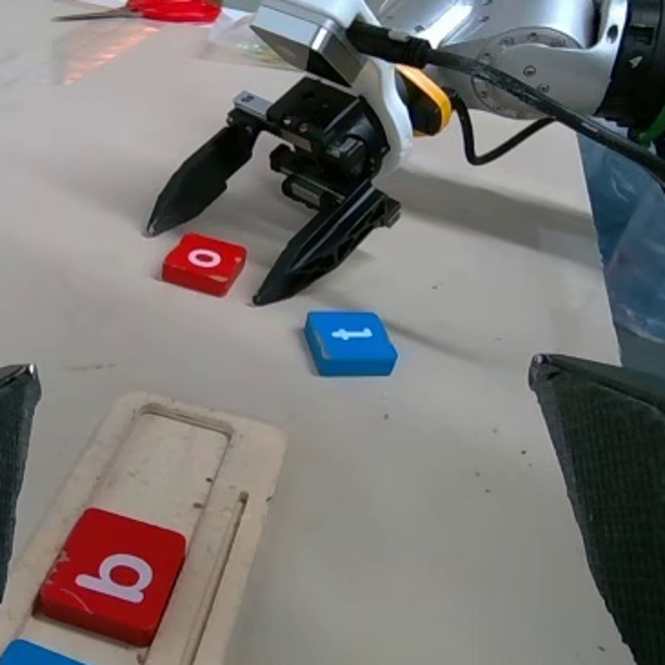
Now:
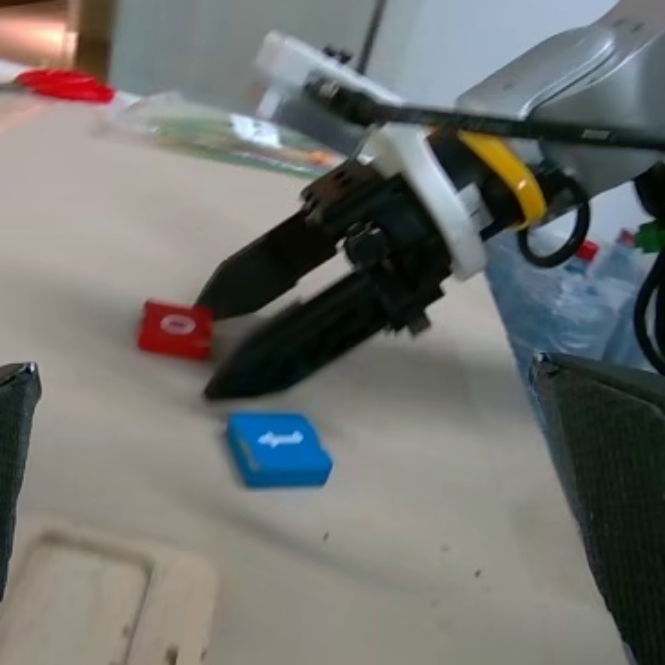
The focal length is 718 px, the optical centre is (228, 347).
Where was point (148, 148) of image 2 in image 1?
[248, 64]
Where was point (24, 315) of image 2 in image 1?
[133, 229]
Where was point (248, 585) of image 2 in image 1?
[312, 451]
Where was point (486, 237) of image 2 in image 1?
moved
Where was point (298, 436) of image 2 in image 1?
[368, 332]
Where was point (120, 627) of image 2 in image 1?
[204, 477]
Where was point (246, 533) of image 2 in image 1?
[315, 410]
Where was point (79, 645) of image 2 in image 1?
[171, 487]
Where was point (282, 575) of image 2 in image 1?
[343, 444]
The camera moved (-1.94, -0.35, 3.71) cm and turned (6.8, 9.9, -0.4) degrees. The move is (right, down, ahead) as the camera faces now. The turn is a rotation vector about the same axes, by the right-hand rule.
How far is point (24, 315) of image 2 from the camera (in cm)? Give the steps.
Same point in image 1: (133, 229)
Lens distortion: small
Corrected for the turn = (133, 229) rotated by (-6.8, -9.9, 0.4) degrees = (5, 311)
Parallax in x = 5 - 24 = -19 px
Pixels from centre = 5 - 228 = -223 px
Depth = (focal length * move right - pixels from centre * move ahead) / parallax = (718 * (-1.94) - (-223) * 3.71) / (-19) = (-1392.92 - (-827.33)) / (-19) = -565.59 / (-19) = 29.8 cm
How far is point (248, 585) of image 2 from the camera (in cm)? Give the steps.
Same point in image 1: (312, 451)
Lens distortion: small
Corrected for the turn = (312, 451) rotated by (-6.8, -9.9, 0.4) degrees = (187, 540)
Parallax in x = 187 - 248 = -61 px
Pixels from centre = 187 - 228 = -41 px
Depth = (focal length * move right - pixels from centre * move ahead) / parallax = (718 * (-1.94) - (-41) * 3.71) / (-61) = (-1392.92 - (-152.11)) / (-61) = -1240.81 / (-61) = 20.3 cm
